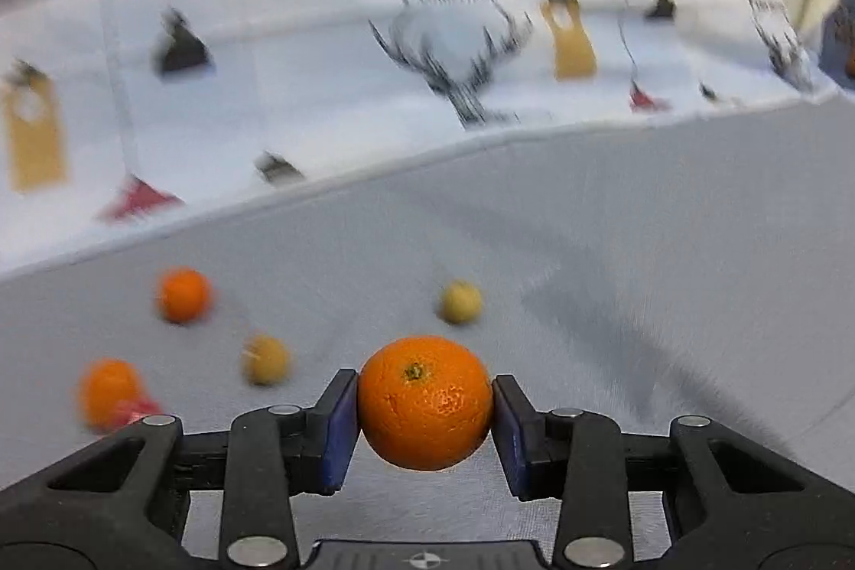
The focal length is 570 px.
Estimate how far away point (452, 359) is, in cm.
12.5
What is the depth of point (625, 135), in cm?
58.5
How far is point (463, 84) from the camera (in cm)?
62.5
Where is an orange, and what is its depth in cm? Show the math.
Pixel: (422, 392)
Edges: (358, 403), (492, 403)
Size in pixels = 492 - 358 = 134 px
True size ≈ 2.9 cm
Distance from the camera = focal length * true size / size in pixels = 570 * 2.9 / 134 = 12.3 cm
